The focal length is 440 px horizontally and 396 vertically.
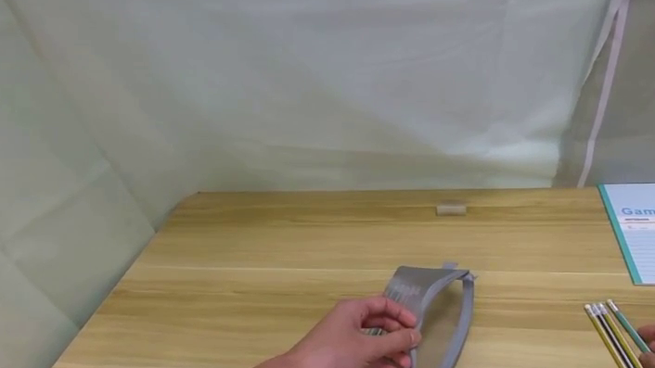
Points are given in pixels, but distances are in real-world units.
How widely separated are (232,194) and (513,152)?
47.9cm

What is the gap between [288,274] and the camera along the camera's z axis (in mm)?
626

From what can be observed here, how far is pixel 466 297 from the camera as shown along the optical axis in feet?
1.649

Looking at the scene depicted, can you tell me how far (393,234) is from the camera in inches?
25.34

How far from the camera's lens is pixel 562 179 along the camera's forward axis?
639 millimetres

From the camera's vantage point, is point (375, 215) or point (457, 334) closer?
point (457, 334)

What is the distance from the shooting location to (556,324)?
46.6 centimetres

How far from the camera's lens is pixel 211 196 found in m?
0.806

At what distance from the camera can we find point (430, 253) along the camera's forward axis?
594 millimetres

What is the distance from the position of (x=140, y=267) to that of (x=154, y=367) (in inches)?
7.89

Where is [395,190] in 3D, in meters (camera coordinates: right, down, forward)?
(0.113, 0.011, 0.722)

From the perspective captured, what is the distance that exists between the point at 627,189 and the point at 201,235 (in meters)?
0.669

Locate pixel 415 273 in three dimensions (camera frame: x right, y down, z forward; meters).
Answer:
(0.115, 0.131, 0.563)

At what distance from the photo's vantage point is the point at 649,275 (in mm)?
480

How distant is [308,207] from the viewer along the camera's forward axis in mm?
740

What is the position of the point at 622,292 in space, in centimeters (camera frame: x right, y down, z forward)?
(35.9, 14.8, 47.8)

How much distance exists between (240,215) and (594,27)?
0.593 metres

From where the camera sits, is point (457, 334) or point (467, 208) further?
point (467, 208)

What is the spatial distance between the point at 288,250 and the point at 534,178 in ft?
1.316

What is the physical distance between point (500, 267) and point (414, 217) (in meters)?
0.161
